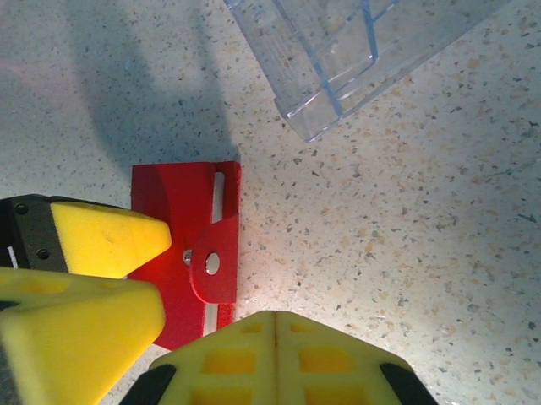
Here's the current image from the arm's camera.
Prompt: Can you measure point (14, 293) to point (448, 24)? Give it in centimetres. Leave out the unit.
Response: 17.2

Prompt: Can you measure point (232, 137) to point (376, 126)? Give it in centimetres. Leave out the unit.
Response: 8.1

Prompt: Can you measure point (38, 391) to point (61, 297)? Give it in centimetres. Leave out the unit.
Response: 1.9

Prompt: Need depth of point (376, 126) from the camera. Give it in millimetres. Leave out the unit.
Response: 147

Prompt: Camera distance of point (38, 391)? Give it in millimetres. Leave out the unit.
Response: 68

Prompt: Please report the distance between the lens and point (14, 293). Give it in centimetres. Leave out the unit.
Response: 7.5

